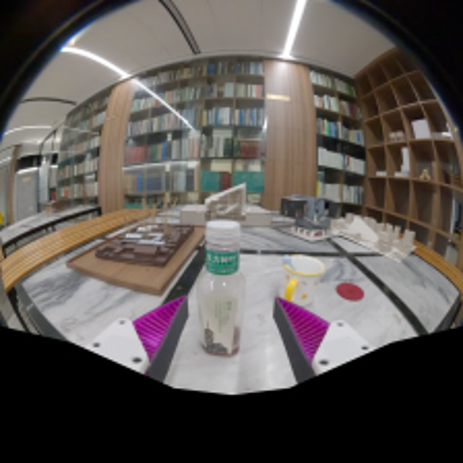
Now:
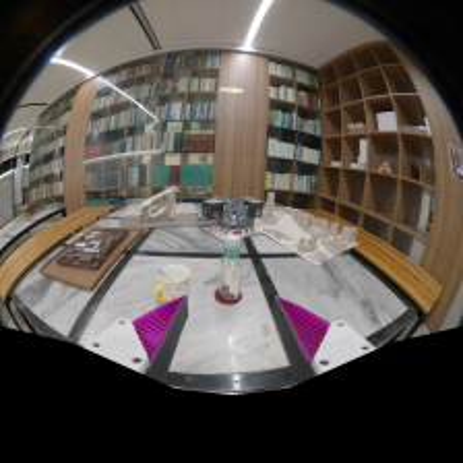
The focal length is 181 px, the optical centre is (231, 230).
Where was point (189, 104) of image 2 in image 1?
[237, 110]
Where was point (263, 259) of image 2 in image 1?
[357, 257]
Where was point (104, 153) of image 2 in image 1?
[146, 156]
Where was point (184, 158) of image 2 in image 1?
[235, 164]
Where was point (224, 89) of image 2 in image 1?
[271, 97]
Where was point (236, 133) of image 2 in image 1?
[287, 141]
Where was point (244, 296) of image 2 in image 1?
[364, 290]
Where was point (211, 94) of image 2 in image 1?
[259, 100]
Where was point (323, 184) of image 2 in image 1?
[369, 195]
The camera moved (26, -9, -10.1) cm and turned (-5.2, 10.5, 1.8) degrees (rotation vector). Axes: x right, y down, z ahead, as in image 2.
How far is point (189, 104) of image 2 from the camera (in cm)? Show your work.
Same point in image 1: (237, 110)
Lens distortion: too large to triangulate
Estimated depth ≈ 206.2 cm
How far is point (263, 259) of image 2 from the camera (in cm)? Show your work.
Same point in image 1: (357, 257)
Lens distortion: too large to triangulate
Estimated depth ≈ 80.5 cm
